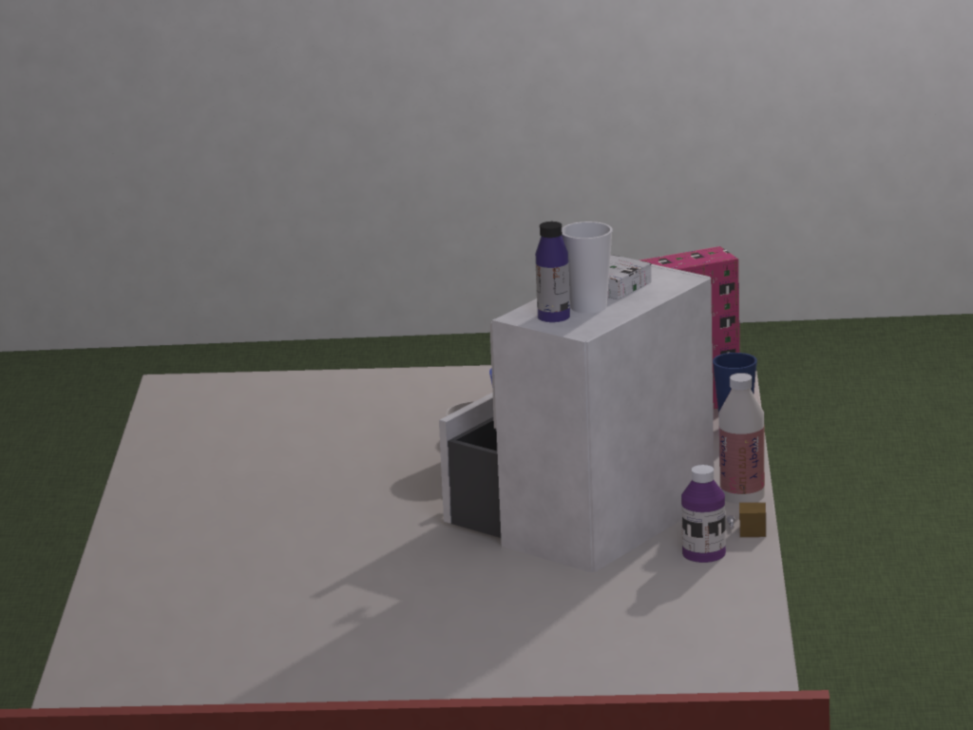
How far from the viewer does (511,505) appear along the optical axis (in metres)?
4.49

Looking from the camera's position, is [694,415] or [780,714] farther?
[694,415]

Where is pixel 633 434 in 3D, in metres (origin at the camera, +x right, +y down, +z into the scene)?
(0.198, 0.094, 4.441)

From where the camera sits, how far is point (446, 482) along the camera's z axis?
14.968ft

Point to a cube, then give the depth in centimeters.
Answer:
[753,519], 450.7 centimeters

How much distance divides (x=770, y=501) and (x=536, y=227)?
2.90m

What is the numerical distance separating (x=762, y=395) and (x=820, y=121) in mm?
676

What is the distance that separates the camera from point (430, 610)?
170.97 inches

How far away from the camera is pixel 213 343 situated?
24.809 feet

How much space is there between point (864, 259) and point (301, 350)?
1.30 metres

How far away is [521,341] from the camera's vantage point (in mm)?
4380

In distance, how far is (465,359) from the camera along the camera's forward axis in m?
7.40

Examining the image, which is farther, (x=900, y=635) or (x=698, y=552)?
(x=900, y=635)

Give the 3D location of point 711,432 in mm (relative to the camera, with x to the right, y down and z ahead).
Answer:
(314, 94, 4598)

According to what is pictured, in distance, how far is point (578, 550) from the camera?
4435 millimetres

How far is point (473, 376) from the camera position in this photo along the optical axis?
5112 mm

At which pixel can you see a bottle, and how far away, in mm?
(552, 274), 4359 mm

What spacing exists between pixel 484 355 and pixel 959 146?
1.17 m

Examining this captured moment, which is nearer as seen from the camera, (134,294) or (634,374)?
(634,374)
